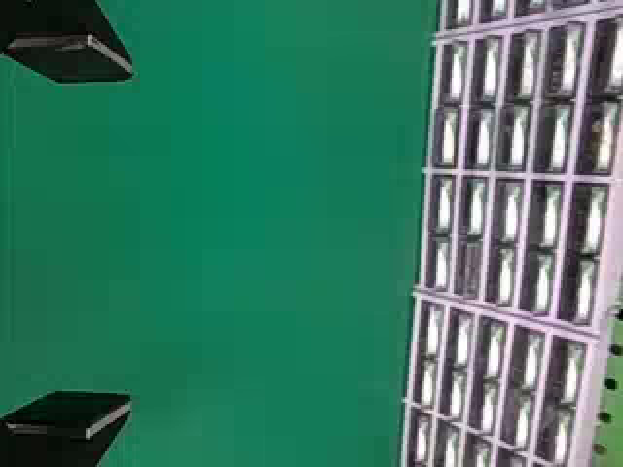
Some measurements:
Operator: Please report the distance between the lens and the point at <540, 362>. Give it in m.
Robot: 0.466 m.
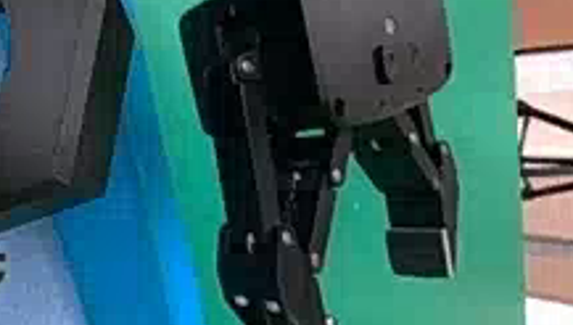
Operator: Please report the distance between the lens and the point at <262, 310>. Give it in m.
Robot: 0.175 m.
